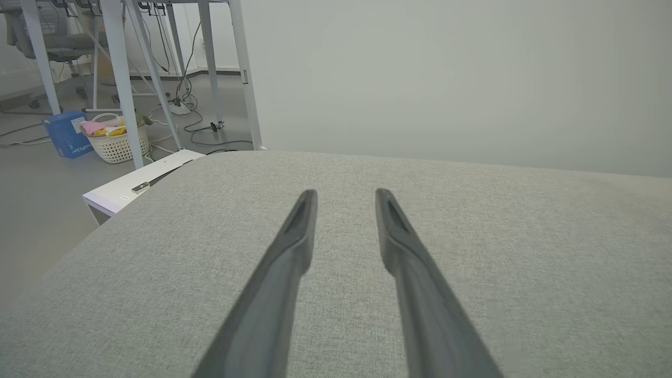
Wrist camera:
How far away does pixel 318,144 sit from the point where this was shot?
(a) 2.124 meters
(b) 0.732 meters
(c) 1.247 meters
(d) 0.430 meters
b
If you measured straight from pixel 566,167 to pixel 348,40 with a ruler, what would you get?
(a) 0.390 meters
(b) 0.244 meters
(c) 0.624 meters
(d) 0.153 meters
c
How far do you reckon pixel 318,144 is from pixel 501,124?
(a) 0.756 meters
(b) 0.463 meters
b
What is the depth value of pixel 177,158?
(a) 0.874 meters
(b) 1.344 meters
a
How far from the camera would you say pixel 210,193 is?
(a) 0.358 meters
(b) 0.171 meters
a
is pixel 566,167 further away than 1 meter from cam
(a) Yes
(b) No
b
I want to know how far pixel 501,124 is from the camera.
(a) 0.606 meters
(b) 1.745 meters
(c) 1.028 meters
a
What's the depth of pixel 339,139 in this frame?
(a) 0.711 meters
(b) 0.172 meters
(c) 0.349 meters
a
